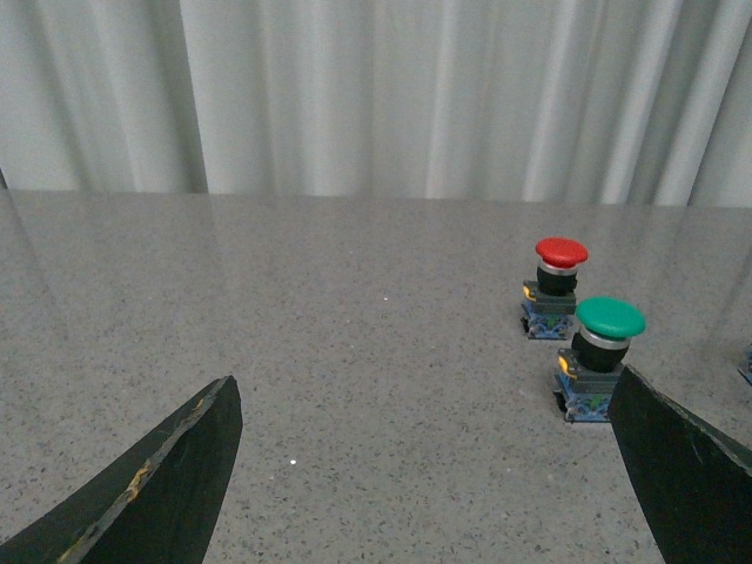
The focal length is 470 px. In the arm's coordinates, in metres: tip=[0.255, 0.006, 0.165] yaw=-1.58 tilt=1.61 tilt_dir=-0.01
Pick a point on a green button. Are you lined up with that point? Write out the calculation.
Green button: pixel (612, 317)
Going straight down, the gripper lands: below the picture
Offset right in the picture ≈ 0.130 m
Offset up in the picture ≈ 0.152 m
Picture right, in the arm's axes = (cos(yaw), sin(yaw)) = (cos(-1.58), sin(-1.58)) = (-0.009, -1.000)
Picture up, in the arm's axes = (-sin(yaw), cos(yaw)) = (1.000, -0.009)
Move = offset right * picture right + offset up * picture up = 0.130 * (-0.009, -1.000) + 0.152 * (1.000, -0.009) = (0.151, -0.131) m
Goal = tip + move = (0.255, 0.006) + (0.151, -0.131) = (0.406, -0.125) m
Length of the move = sqrt(0.151^2 + (-0.131)^2) = 0.200 m
Lined up (within 0.02 m)? 0.200 >= 0.02, so no
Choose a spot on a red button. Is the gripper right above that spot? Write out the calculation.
Red button: pixel (562, 253)
Going straight down, the gripper lands: below the picture
Offset right in the picture ≈ 0.130 m
Offset up in the picture ≈ 0.237 m
Picture right, in the arm's axes = (cos(yaw), sin(yaw)) = (cos(-1.58), sin(-1.58)) = (-0.009, -1.000)
Picture up, in the arm's axes = (-sin(yaw), cos(yaw)) = (1.000, -0.009)
Move = offset right * picture right + offset up * picture up = 0.130 * (-0.009, -1.000) + 0.237 * (1.000, -0.009) = (0.236, -0.132) m
Goal = tip + move = (0.255, 0.006) + (0.236, -0.132) = (0.491, -0.126) m
Length of the move = sqrt(0.236^2 + (-0.132)^2) = 0.270 m
Lined up (within 0.02 m)? 0.270 >= 0.02, so no
